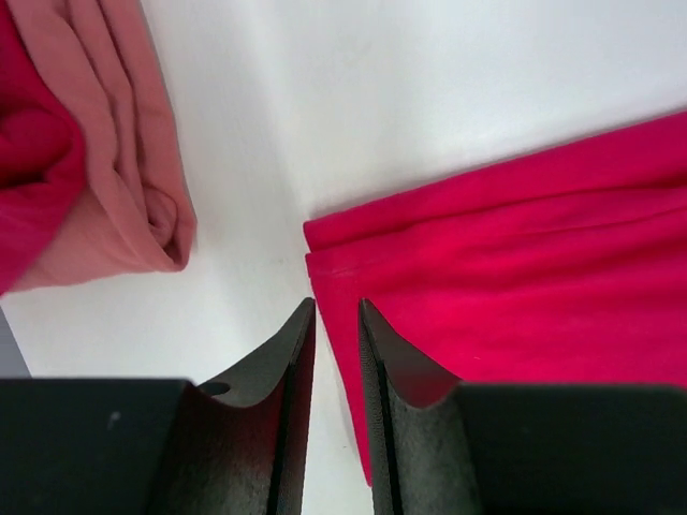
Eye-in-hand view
the spot at (87,142) observed depth	7.4 in.
spatial distance the spot at (341,394) to the spot at (224,433)	8.2 in.
the spot at (242,121) camera distance	8.3 in.
